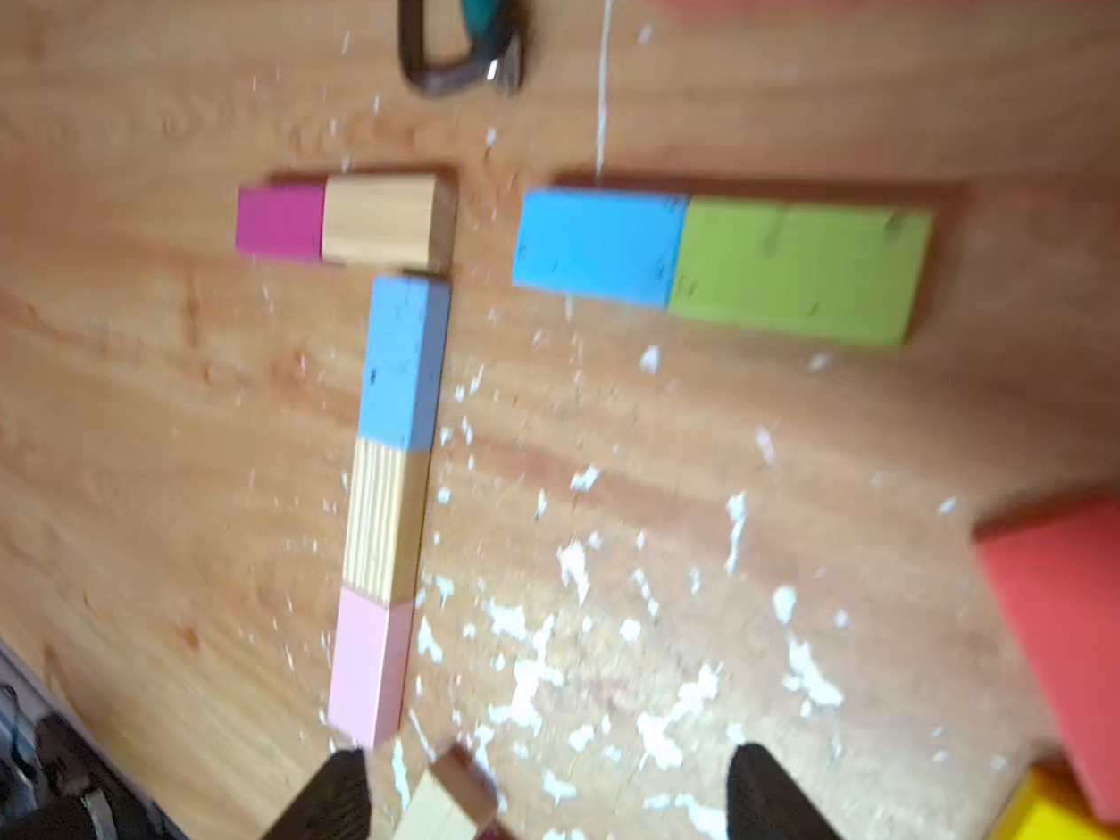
- gripper opening for the grey-blue block at column 411, row 301: 3.1 cm
- farther object (the green block at column 786, row 267 | the blue block at column 601, row 241): the blue block
- distance between the grey-blue block at column 411, row 301 and the green block at column 786, row 267: 13.6 cm
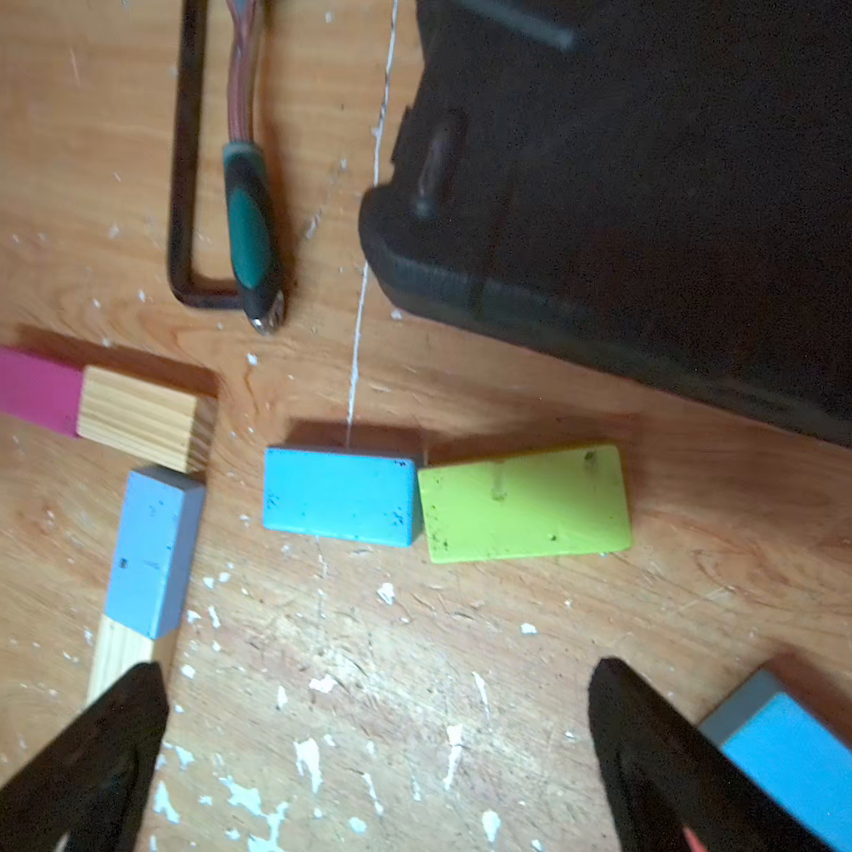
- gripper opening for the wood block at column 154, row 421: 3.0 cm
- farther object (the wood block at column 154, row 421 | the small lime-green wooden block at column 542, row 504): the wood block
- distance between the wood block at column 154, row 421 and the small lime-green wooden block at column 542, row 504: 15.3 cm
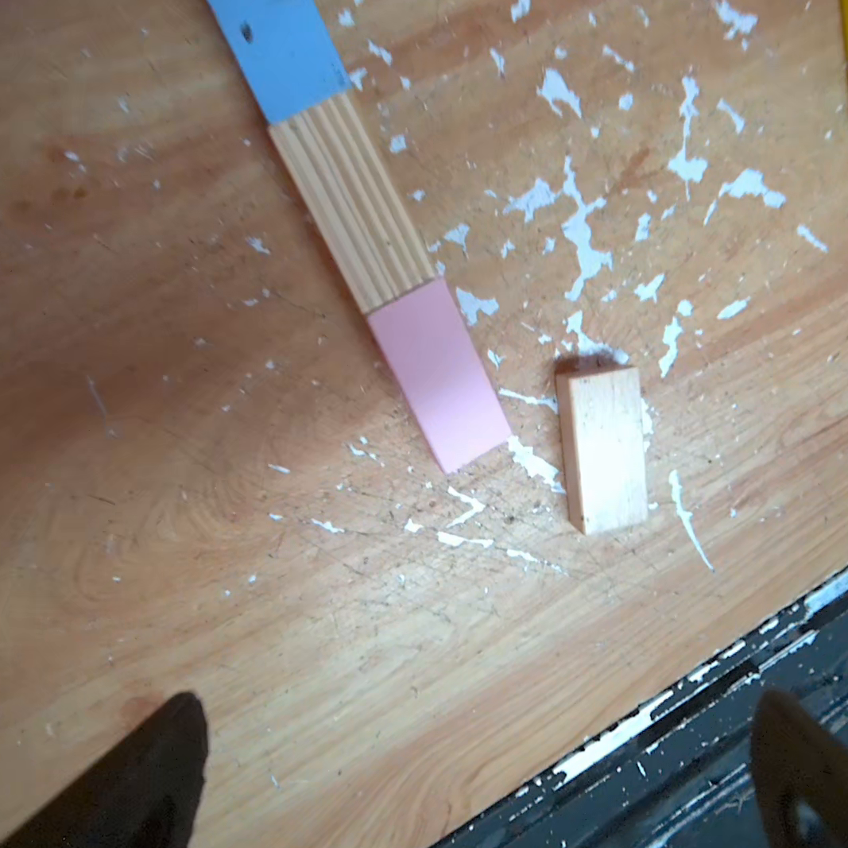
- gripper opening for the plain wood block at column 603, row 474: 3.1 cm
- distance between the plain wood block at column 603, row 474 and the matte pink block at column 417, row 327: 8.9 cm
